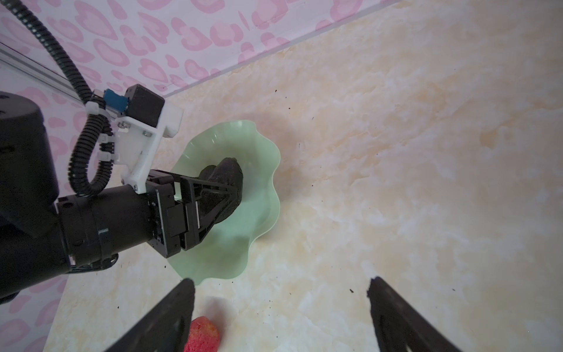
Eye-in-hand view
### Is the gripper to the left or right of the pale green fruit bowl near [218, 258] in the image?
Right

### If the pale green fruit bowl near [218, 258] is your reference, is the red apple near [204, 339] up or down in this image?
Down

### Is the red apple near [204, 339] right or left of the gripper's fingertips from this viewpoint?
Left

